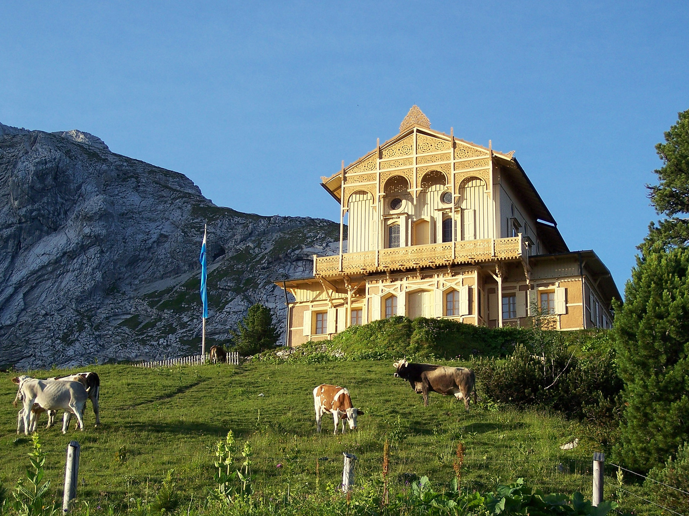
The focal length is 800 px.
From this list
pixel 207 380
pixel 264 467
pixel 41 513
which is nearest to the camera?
pixel 41 513

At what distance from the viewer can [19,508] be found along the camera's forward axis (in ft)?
33.2

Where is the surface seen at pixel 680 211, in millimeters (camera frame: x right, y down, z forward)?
(16099, -2237, 38347)

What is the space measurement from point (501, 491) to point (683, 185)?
3183 cm

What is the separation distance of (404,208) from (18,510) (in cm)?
3708

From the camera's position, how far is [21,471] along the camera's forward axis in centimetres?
1621

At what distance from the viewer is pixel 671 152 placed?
3875 cm

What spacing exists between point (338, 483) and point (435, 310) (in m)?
28.3

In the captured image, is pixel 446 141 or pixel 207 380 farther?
pixel 446 141

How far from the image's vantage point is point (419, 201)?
45.8 m

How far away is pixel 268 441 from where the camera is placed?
1861cm

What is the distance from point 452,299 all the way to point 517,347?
659 inches

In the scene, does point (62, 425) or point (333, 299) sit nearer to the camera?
point (62, 425)

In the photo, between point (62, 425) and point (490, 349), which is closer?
point (62, 425)

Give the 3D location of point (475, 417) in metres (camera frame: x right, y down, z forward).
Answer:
(3.62, 4.43, 22.08)

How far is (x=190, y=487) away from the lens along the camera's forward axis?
46.8 ft

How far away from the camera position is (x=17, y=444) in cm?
1902

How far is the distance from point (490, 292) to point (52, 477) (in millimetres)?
30862

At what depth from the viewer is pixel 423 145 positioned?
4587 cm

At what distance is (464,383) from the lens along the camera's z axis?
23.8 meters

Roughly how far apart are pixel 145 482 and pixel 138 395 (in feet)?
39.0

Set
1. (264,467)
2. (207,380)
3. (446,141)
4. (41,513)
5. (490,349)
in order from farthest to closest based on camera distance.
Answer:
(446,141), (490,349), (207,380), (264,467), (41,513)

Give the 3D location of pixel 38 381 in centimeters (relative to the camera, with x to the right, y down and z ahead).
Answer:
(-786, 316, 2041)
